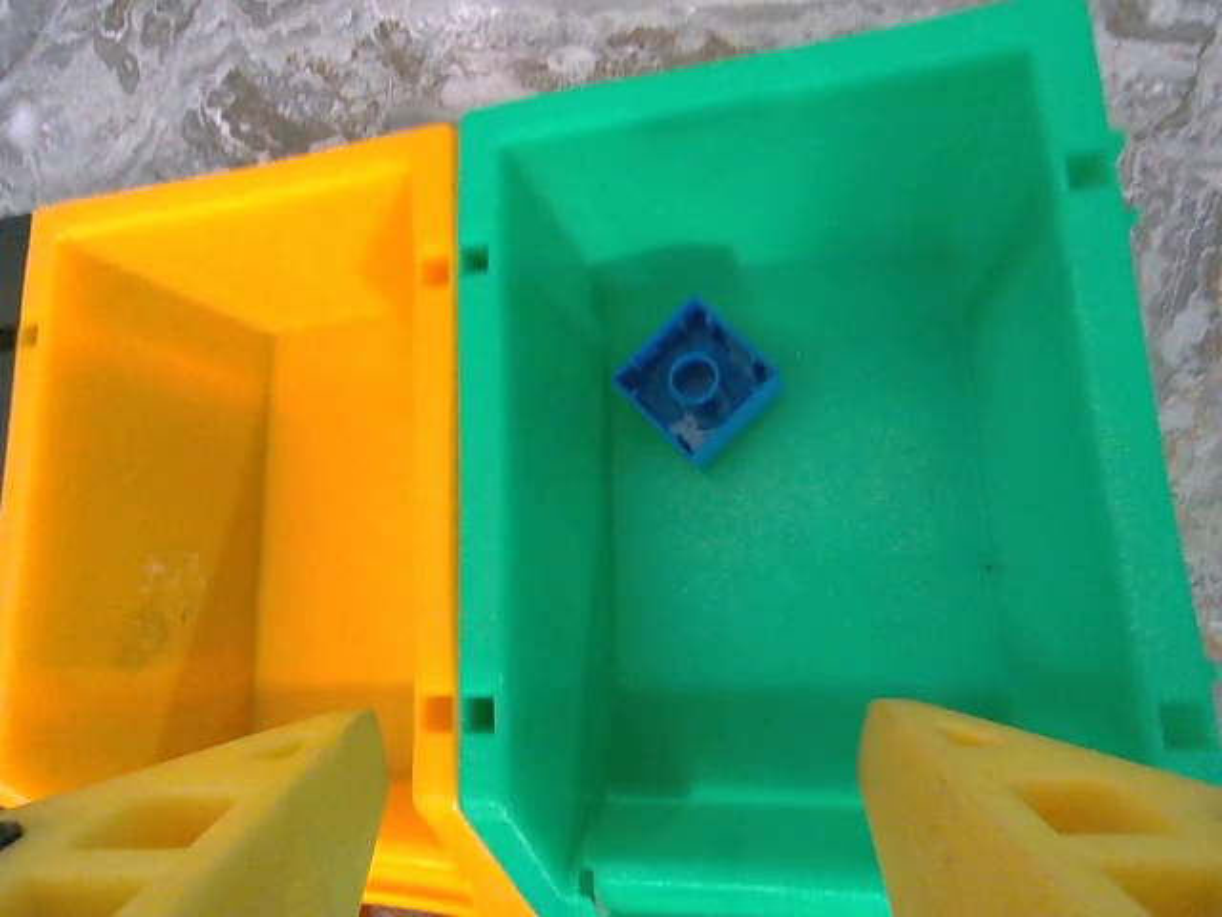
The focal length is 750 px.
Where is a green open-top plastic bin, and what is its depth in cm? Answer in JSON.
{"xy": [940, 526], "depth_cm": 19.0}
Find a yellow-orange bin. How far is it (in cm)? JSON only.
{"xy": [226, 520], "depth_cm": 23.1}
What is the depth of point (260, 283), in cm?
21.5
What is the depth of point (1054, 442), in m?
0.135
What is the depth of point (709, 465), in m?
0.208
